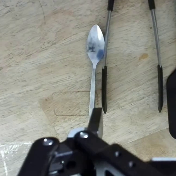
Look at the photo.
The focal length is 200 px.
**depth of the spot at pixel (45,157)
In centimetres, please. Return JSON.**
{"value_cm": 9.9}

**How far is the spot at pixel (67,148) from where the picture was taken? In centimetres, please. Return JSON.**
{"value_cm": 11.3}

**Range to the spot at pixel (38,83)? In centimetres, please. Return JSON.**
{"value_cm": 31.8}

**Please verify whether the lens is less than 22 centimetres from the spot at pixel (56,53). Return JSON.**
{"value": false}

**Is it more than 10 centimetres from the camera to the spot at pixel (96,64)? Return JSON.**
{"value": true}

